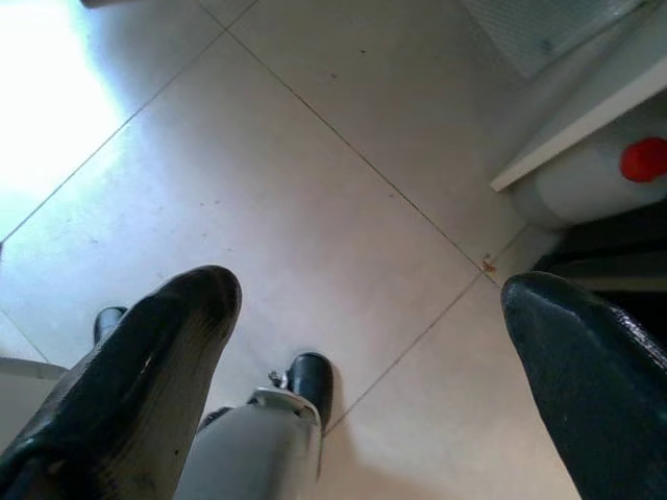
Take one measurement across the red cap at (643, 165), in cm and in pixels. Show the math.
Real span ~ 4.4 cm
Edge pixels: (643, 140), (643, 181)
Span in the image = 181 - 140 = 41 px
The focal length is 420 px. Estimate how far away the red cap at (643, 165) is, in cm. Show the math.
Depth = focal length * real span / span in the image = 420 * 4.4 / 41 = 45.1 cm
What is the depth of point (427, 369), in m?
0.653
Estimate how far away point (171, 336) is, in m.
0.068
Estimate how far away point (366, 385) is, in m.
0.648
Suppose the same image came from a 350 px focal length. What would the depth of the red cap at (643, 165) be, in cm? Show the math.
Depth = focal length * real span / span in the image = 350 * 4.4 / 41 = 37.6 cm
